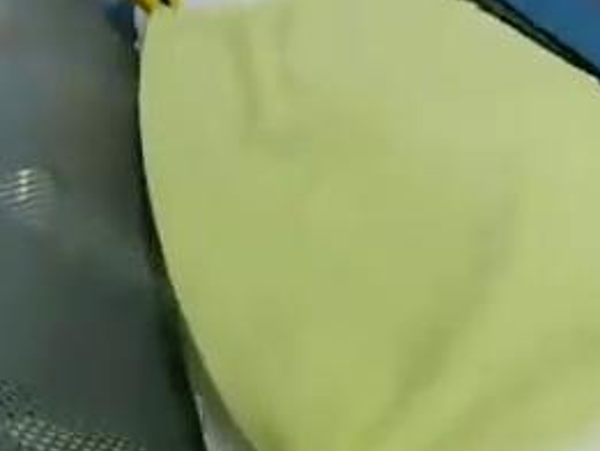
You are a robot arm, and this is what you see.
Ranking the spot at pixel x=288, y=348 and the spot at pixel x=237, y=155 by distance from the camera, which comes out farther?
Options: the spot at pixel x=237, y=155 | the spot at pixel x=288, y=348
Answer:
the spot at pixel x=237, y=155
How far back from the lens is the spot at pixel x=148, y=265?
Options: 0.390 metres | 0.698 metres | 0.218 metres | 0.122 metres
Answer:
0.218 metres
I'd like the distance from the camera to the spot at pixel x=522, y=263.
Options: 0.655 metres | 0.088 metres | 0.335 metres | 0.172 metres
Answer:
0.172 metres
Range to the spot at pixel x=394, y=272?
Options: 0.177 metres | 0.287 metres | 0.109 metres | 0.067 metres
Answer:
0.177 metres
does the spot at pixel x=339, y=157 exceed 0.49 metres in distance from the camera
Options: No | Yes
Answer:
No
